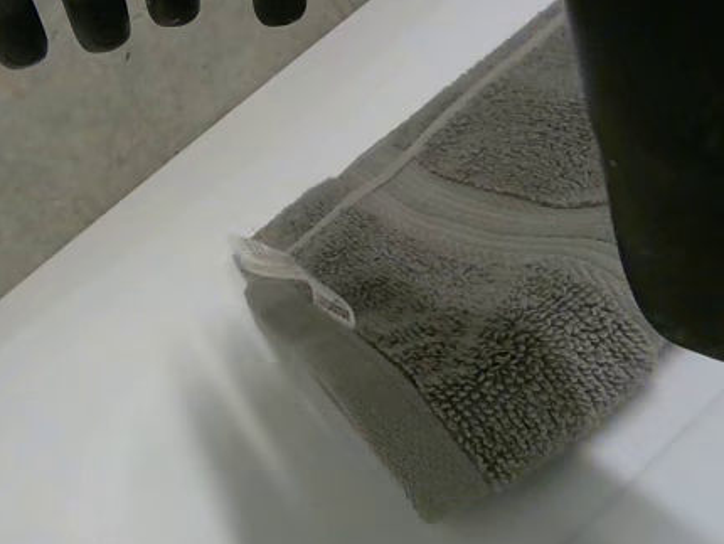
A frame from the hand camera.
What is the distance between the camera and the spot at pixel (128,496) in cm? Answer in a sentence.
From the lens, the spot at pixel (128,496) is about 28.1 cm away.
How far away does the spot at pixel (214,522) sit from the point where this was shot in cm? Answer in a sentence.
The spot at pixel (214,522) is at a depth of 24.5 cm.
Quick one: depth of the spot at pixel (164,502) in cm? Answer in a sentence.
The depth at the spot at pixel (164,502) is 26.6 cm.
Which of the spot at pixel (214,475) and the spot at pixel (149,304) is the camera farther from? Answer in a sentence.
In terms of distance to the camera, between the spot at pixel (214,475) and the spot at pixel (149,304) the larger belongs to the spot at pixel (149,304).
